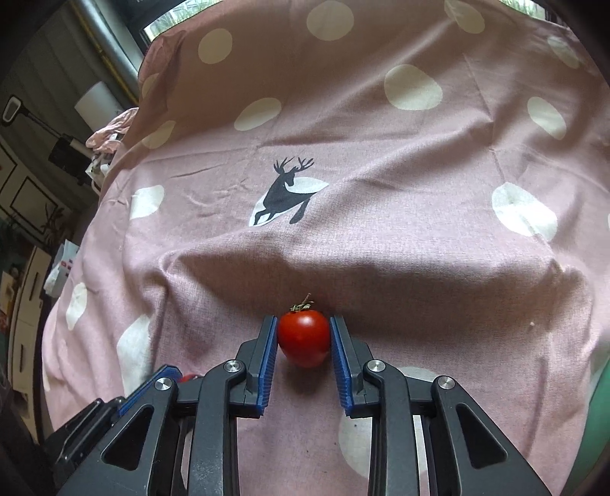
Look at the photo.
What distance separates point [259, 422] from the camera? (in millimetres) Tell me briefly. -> Measured from the camera, point [259, 422] is 114mm away.
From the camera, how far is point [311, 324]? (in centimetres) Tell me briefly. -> Relative to the camera, point [311, 324] sits at a depth of 11.1cm.
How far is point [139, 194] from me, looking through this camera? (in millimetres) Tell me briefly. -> Point [139, 194] lies at roughly 239mm from the camera.
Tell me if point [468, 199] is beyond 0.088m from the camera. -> yes
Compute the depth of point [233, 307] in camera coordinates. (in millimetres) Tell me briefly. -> The distance from the camera to point [233, 307] is 144mm.
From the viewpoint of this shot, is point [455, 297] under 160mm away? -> yes
